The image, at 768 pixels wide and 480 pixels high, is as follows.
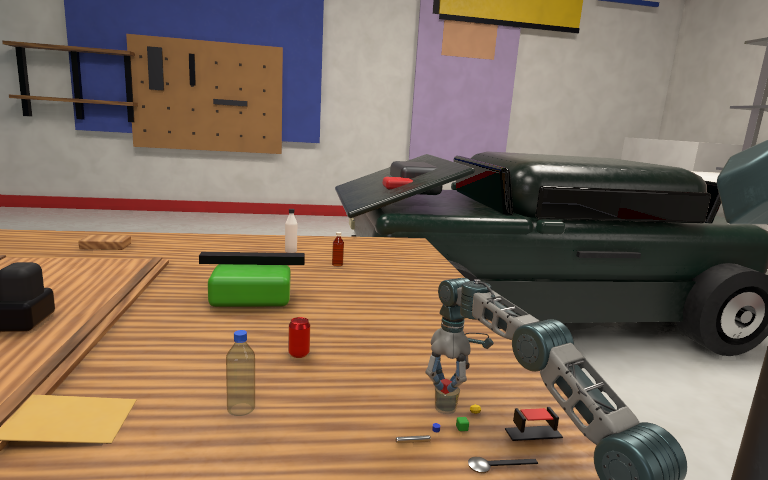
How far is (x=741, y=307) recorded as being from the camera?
3.614m

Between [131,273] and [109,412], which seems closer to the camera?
[109,412]

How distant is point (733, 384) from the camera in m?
3.326

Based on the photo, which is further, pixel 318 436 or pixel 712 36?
pixel 712 36

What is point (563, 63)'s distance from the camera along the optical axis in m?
8.256

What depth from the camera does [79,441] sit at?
3.616ft

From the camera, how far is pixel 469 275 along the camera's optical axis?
3217mm

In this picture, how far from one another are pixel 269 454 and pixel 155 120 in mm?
7288

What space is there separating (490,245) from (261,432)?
2.498 meters

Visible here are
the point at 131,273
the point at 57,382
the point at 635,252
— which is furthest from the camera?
the point at 635,252

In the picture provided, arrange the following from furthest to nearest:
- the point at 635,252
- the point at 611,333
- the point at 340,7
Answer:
the point at 340,7, the point at 611,333, the point at 635,252

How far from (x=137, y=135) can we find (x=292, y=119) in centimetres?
232.4

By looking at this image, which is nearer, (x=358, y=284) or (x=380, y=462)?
(x=380, y=462)

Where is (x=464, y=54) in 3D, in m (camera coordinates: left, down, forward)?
(-1.307, -3.011, 7.813)

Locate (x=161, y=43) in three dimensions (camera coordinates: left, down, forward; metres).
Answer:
(3.243, -2.864, 7.017)

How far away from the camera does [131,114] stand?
7146 mm

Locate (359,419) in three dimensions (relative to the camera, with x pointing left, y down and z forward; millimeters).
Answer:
(64, 472, 1266)

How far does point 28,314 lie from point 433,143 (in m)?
7.079

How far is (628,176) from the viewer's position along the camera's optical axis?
3.610 m

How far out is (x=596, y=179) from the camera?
11.613 feet

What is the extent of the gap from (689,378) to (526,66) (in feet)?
20.319

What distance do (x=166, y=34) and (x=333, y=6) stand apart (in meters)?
2.506

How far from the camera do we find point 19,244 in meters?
2.587
